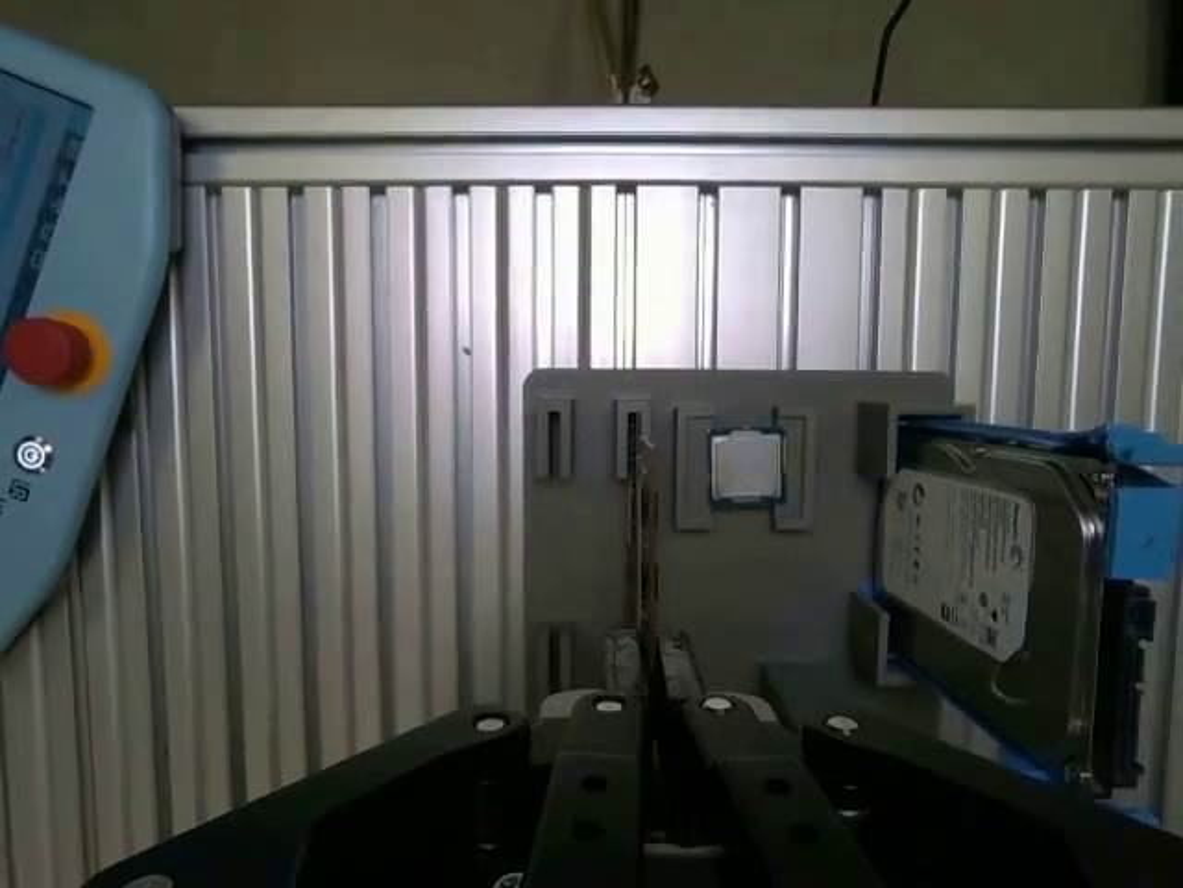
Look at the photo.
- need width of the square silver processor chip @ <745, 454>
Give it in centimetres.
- 3.3 centimetres
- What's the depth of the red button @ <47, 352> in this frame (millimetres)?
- 302 millimetres
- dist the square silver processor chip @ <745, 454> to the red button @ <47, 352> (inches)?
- 12.0 inches
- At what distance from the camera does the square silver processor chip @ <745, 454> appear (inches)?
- 13.3 inches
